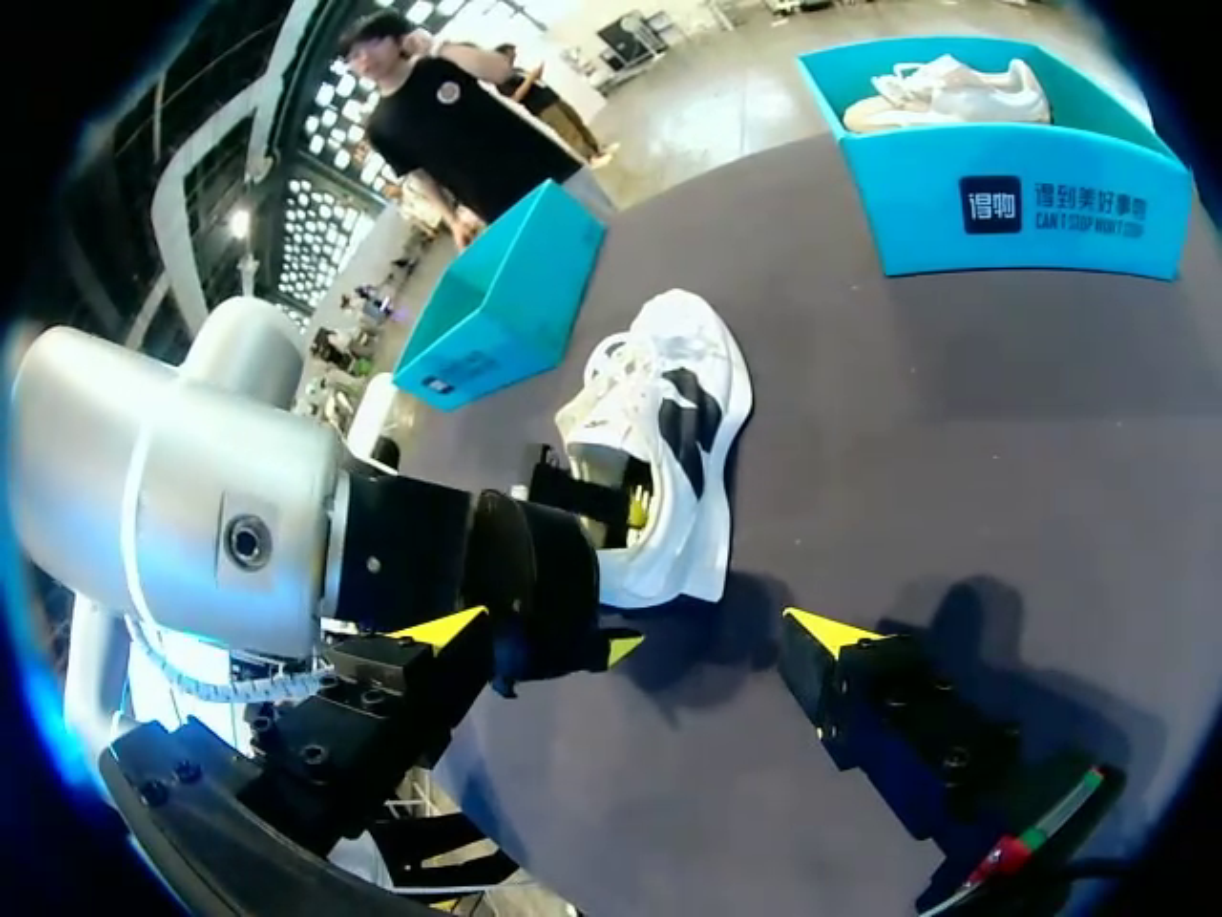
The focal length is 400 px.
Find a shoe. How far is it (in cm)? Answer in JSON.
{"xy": [663, 400], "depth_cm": 27.2}
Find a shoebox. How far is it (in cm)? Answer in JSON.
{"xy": [493, 325], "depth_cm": 45.2}
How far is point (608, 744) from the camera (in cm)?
28.8
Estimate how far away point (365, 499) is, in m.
0.12
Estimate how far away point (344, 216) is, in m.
4.42
